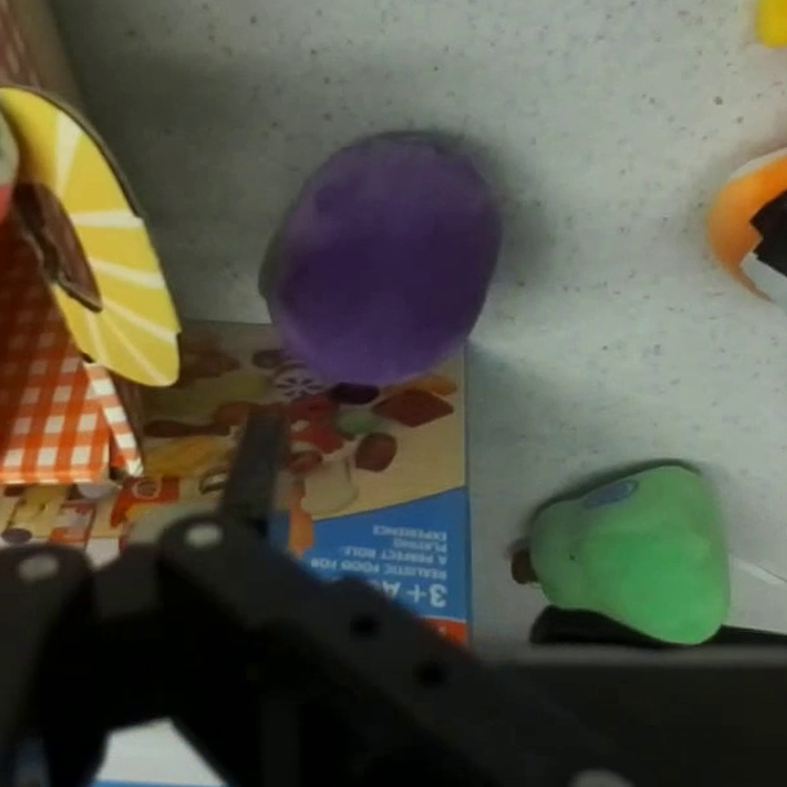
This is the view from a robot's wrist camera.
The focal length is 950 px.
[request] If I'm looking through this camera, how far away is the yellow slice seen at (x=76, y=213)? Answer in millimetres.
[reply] Approximately 200 mm
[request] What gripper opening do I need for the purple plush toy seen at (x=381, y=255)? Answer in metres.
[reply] Approximately 0.065 m
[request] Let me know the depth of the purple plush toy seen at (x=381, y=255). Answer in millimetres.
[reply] Approximately 273 mm
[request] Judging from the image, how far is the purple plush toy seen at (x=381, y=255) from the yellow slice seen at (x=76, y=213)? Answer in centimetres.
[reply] Approximately 9.9 cm
